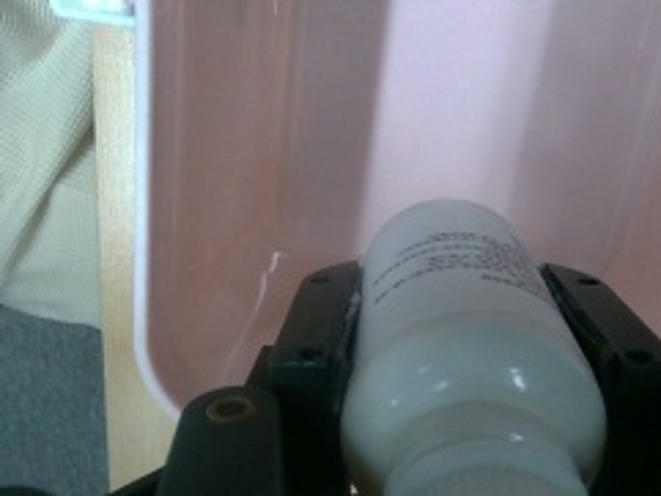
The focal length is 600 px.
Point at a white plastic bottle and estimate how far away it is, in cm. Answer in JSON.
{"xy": [473, 417], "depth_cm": 6.5}
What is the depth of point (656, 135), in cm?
22.9
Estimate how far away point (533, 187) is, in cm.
23.9
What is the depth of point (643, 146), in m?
0.231
